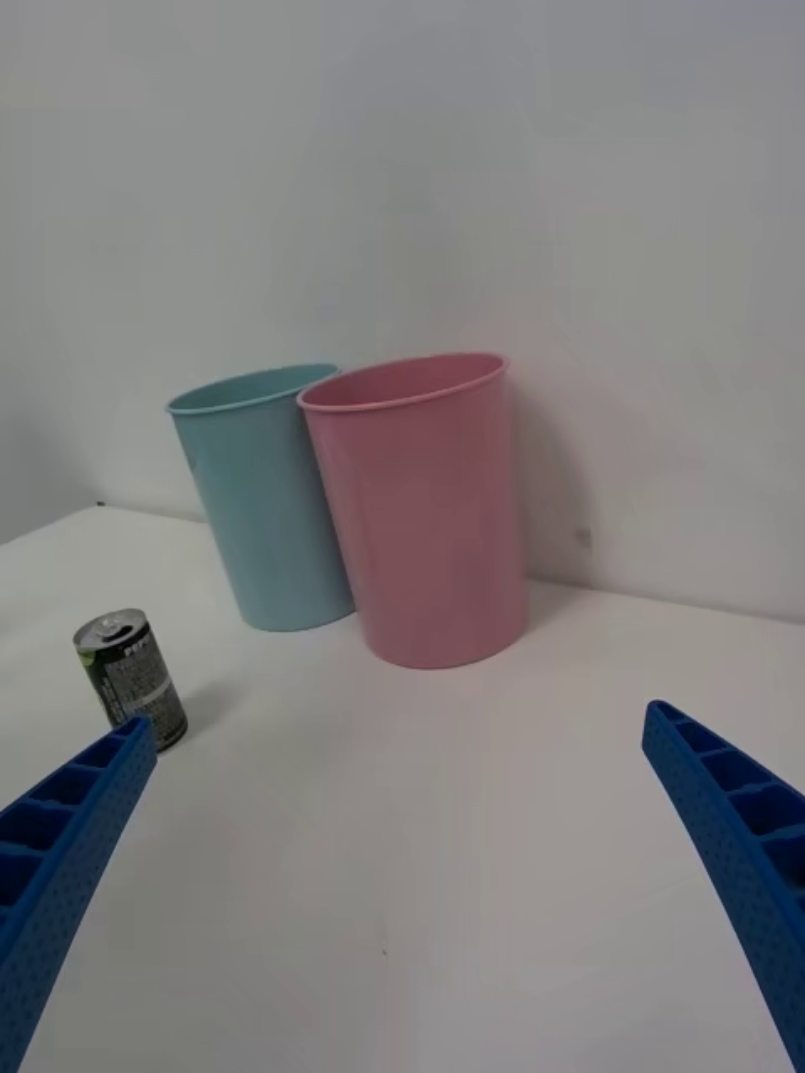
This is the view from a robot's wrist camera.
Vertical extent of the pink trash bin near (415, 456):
22.2 centimetres
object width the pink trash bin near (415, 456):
14.3 centimetres
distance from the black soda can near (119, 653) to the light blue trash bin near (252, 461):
18.9 centimetres
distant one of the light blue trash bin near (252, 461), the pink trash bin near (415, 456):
The light blue trash bin
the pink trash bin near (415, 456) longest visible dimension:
26.3 centimetres
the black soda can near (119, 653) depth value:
45.9 centimetres
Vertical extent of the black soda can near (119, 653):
10.4 centimetres
